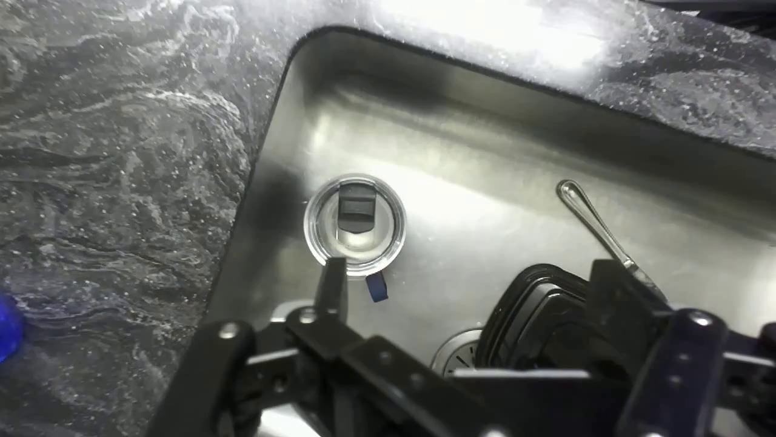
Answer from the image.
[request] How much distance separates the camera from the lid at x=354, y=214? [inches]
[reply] Depth: 14.9 inches.
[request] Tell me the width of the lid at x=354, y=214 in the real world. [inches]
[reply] It's about 3.3 inches across.
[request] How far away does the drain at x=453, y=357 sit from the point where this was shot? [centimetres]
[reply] Maybe 48.5 centimetres.
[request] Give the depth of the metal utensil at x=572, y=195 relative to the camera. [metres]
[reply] 0.476 metres.
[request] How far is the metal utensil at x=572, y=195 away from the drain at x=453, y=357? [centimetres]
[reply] 21.7 centimetres
